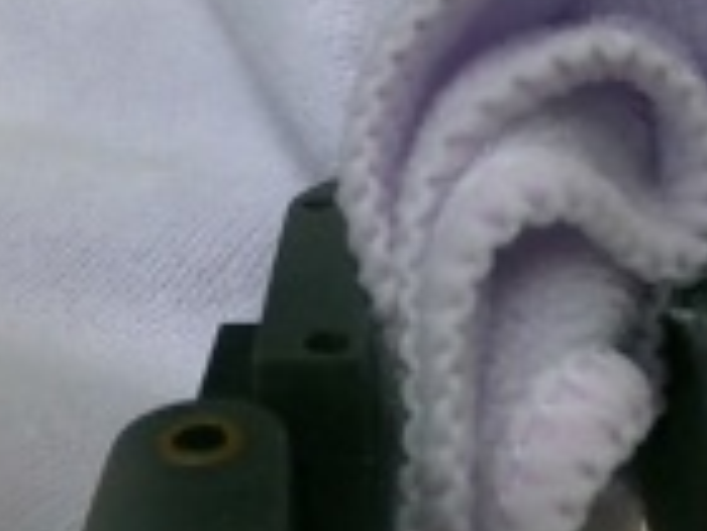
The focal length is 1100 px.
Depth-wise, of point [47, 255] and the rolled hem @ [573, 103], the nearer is the rolled hem @ [573, 103].
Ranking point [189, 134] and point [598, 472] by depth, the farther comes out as point [189, 134].
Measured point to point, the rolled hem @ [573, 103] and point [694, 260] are 1.6 centimetres apart.
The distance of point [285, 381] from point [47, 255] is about 9.5 centimetres.
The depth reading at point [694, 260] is 8.8 centimetres.
